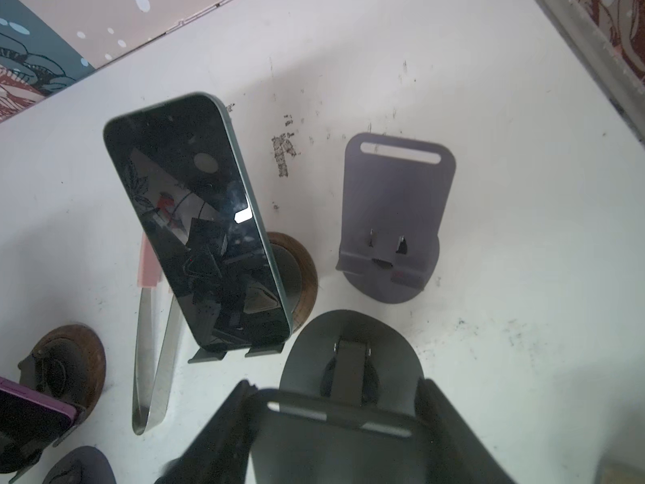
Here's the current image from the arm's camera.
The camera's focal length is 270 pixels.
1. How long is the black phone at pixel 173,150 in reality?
about 0.144 m
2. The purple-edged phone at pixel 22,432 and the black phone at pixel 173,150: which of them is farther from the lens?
the purple-edged phone
